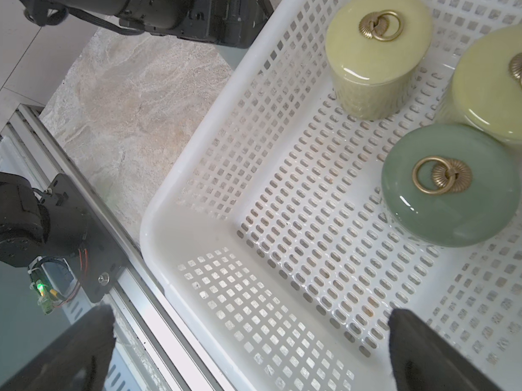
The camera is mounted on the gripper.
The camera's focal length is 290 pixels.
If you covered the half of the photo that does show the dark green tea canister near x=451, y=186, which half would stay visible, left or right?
Left
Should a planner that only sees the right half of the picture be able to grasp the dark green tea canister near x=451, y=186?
Yes
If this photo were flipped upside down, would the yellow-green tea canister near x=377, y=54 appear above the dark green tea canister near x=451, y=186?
No
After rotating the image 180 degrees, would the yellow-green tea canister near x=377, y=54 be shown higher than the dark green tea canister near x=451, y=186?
No
